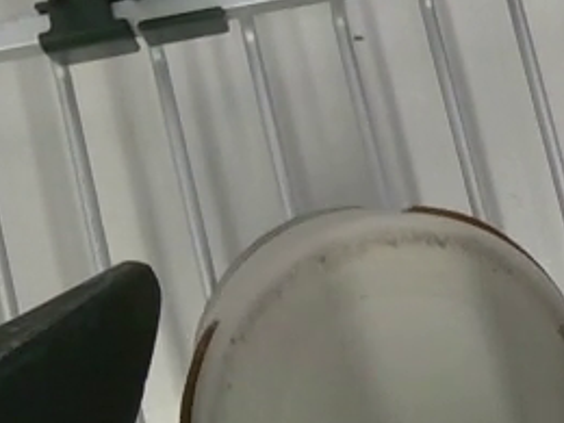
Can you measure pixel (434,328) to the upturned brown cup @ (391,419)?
15 millimetres

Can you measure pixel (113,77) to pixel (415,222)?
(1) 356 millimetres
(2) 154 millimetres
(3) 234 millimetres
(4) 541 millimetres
2

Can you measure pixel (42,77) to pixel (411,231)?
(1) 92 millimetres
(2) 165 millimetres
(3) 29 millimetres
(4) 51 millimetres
2

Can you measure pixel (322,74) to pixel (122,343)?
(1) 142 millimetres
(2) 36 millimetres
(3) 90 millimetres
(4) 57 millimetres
1

